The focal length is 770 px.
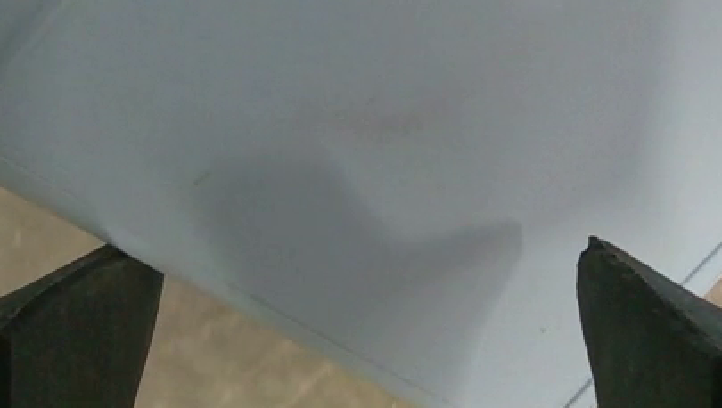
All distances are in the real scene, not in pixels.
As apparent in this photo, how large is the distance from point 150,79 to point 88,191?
2.0 centimetres

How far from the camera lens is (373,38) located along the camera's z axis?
0.123 meters

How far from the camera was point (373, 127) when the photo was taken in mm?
131

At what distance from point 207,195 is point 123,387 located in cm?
3.7

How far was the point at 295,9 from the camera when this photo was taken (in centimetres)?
11.7

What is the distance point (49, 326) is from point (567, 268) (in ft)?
0.331

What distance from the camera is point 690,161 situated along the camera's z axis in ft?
0.520

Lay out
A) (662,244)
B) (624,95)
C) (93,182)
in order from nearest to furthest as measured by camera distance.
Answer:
(93,182) < (624,95) < (662,244)

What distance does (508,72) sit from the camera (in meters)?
0.134

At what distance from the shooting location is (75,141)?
4.54 inches

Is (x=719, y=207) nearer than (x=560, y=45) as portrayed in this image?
No

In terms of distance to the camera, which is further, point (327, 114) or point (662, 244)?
point (662, 244)

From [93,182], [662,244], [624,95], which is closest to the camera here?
[93,182]

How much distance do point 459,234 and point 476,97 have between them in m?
0.028

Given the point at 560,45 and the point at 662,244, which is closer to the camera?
the point at 560,45

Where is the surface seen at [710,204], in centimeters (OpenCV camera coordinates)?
(7.7, 0.0, 16.5)

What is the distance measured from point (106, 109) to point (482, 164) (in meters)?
0.066

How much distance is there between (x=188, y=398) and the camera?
0.265m

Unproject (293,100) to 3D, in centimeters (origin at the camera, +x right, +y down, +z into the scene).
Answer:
(-1.1, -1.7, 12.4)

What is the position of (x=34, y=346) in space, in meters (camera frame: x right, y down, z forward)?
(-0.041, 0.018, 0.101)

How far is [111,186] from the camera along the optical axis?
120mm

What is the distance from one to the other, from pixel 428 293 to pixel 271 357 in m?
0.132

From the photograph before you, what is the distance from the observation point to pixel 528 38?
133 mm
